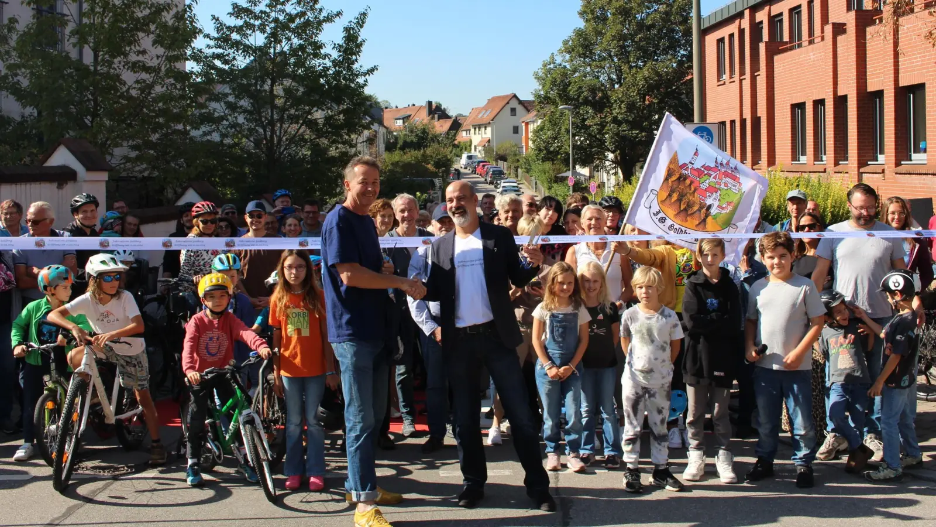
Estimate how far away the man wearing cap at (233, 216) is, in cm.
1032.0
